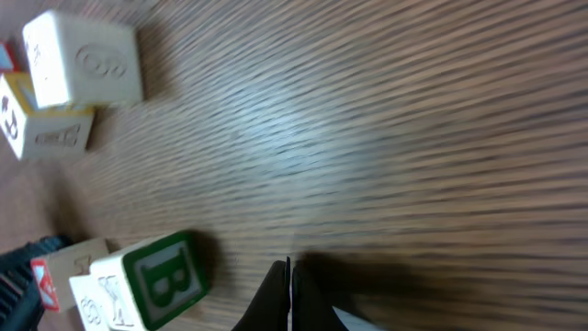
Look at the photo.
I need the actual distance from the spot at (459, 117) to the spot at (479, 310), not the on-screen one.
45 mm.
At what distance from the camera does the spot at (333, 97) appear?
79 mm.
What depth would a depth sensor at the camera report for the spot at (459, 117)?
64 mm.
How far away does the spot at (362, 280) sit from the point where this was shot?
84 mm.
The spot at (20, 285) or the spot at (439, 96): which one is farther away from the camera?
The spot at (20, 285).
Report the depth value at the spot at (479, 310).
68 mm.
